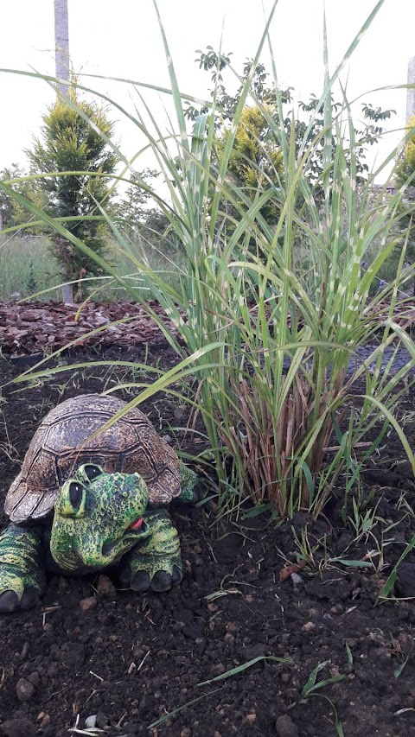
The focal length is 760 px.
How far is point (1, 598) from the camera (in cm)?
86.7
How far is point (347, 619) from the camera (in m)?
0.85
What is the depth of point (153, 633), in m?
0.85
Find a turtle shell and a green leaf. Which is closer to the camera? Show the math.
Turtle shell: at (99, 449), depth ~ 93.7 cm
Green leaf: at (244, 668), depth ~ 78.4 cm
Depths: 78.4 < 93.7
Closer to the camera: green leaf
